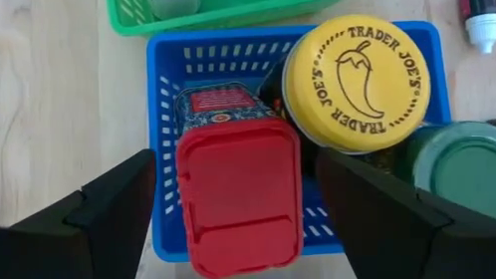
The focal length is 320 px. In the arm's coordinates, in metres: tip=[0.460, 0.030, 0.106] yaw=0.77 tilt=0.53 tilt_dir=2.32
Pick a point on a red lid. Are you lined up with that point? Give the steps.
Red lid: at (238, 154)
Going straight down, the gripper lands at: (232, 159)
Error right in the picture ≈ 0.002 m
Error up in the picture ≈ 0.002 m
Picture right, in the arm's axes = (cos(yaw), sin(yaw)) = (cos(0.77), sin(0.77)) = (0.718, 0.696)
Picture up, in the arm's axes = (-sin(yaw), cos(yaw)) = (-0.696, 0.718)
Move = error right × picture right + error up × picture up = 0.002 × (0.718, 0.696) + 0.002 × (-0.696, 0.718) = (0.000, 0.003) m
Goal = tip + move = (0.460, 0.030) + (0.000, 0.003) = (0.460, 0.033) m
Distance to move = √(0.000² + 0.003²) = 0.003 m
Lined up (within 0.02 m)? 0.003 < 0.02, so yes
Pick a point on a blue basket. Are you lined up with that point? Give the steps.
Blue basket: at (196, 59)
Going straight down, the gripper lands at: (232, 159)
Error right in the picture ≈ -0.014 m
Error up in the picture ≈ 0.057 m
Picture right, in the arm's axes = (cos(yaw), sin(yaw)) = (cos(0.77), sin(0.77)) = (0.718, 0.696)
Picture up, in the arm's axes = (-sin(yaw), cos(yaw)) = (-0.696, 0.718)
Move = error right × picture right + error up × picture up = -0.014 × (0.718, 0.696) + 0.057 × (-0.696, 0.718) = (-0.050, 0.031) m
Goal = tip + move = (0.460, 0.030) + (-0.050, 0.031) = (0.410, 0.061) m
Distance to move = √((-0.050)² + 0.031²) = 0.059 m
Lined up (within 0.02 m)? 0.059 ≥ 0.02, so no
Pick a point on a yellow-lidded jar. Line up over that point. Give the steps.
Yellow-lidded jar: at (356, 78)
Going straight down, the gripper lands at: (232, 159)
Error right in the picture ≈ 0.041 m
Error up in the picture ≈ 0.027 m
Picture right, in the arm's axes = (cos(yaw), sin(yaw)) = (cos(0.77), sin(0.77)) = (0.718, 0.696)
Picture up, in the arm's axes = (-sin(yaw), cos(yaw)) = (-0.696, 0.718)
Move = error right × picture right + error up × picture up = 0.041 × (0.718, 0.696) + 0.027 × (-0.696, 0.718) = (0.011, 0.048) m
Goal = tip + move = (0.460, 0.030) + (0.011, 0.048) = (0.471, 0.078) m
Distance to move = √(0.011² + 0.048²) = 0.049 m
Lined up already (within 0.02 m)? 0.049 ≥ 0.02, so no
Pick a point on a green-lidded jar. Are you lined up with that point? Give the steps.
Green-lidded jar: at (457, 160)
Going straight down, the gripper lands at: (232, 159)
Error right in the picture ≈ 0.074 m
Error up in the picture ≈ -0.001 m
Picture right, in the arm's axes = (cos(yaw), sin(yaw)) = (cos(0.77), sin(0.77)) = (0.718, 0.696)
Picture up, in the arm's axes = (-sin(yaw), cos(yaw)) = (-0.696, 0.718)
Move = error right × picture right + error up × picture up = 0.074 × (0.718, 0.696) + (-0.001) × (-0.696, 0.718) = (0.054, 0.051) m
Goal = tip + move = (0.460, 0.030) + (0.054, 0.051) = (0.514, 0.081) m
Distance to move = √(0.054² + 0.051²) = 0.074 m
Lined up (within 0.02 m)? 0.074 ≥ 0.02, so no
